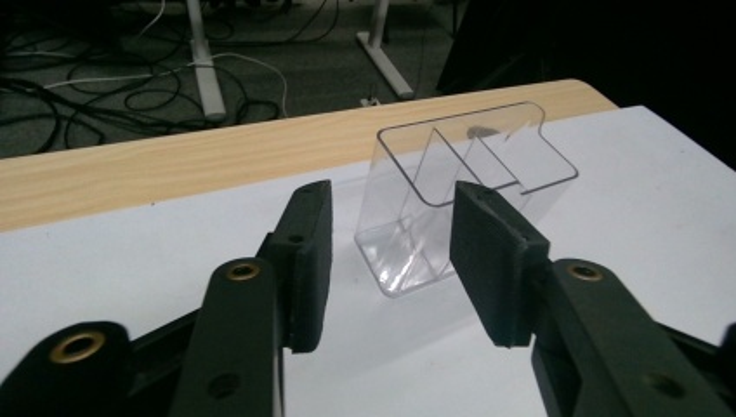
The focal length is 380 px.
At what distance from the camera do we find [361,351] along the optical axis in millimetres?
231

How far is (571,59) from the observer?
1.21 m

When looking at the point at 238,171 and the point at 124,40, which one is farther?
the point at 124,40

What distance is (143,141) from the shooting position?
13.47 inches

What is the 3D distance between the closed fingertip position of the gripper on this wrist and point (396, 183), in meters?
0.10

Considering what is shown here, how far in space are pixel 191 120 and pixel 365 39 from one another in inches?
34.45

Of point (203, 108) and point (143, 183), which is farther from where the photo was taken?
point (203, 108)

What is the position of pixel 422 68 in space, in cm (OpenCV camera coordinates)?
(24.5, -62.4, 167.7)

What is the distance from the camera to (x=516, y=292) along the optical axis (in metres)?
0.08

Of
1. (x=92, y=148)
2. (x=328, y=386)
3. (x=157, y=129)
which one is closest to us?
(x=328, y=386)

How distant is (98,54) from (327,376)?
5.582 ft

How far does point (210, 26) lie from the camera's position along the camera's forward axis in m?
1.64

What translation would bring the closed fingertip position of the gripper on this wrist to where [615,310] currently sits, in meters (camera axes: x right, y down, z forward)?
(0.031, 0.015, -0.050)

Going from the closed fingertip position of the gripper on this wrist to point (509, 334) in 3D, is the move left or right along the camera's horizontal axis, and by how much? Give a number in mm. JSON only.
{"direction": "right", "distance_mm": 21}

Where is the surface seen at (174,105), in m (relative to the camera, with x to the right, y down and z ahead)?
(-0.677, -0.362, 1.313)

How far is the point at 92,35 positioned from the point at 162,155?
125.7 cm

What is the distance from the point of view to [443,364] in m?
0.23

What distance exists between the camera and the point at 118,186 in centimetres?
30.7

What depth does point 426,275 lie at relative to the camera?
0.27 m

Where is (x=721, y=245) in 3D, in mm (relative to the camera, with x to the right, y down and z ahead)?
(332, 35, 351)

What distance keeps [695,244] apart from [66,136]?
1.50 m

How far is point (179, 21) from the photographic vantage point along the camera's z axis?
5.407ft

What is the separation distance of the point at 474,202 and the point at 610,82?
4.144 ft

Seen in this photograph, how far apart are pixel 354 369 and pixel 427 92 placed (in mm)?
1469

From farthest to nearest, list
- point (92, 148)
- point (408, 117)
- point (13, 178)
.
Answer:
point (408, 117)
point (92, 148)
point (13, 178)

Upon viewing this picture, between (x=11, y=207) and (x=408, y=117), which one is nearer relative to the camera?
(x=11, y=207)

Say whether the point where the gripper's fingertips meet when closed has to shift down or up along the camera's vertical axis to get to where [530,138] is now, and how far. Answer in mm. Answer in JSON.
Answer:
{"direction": "up", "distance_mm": 51}
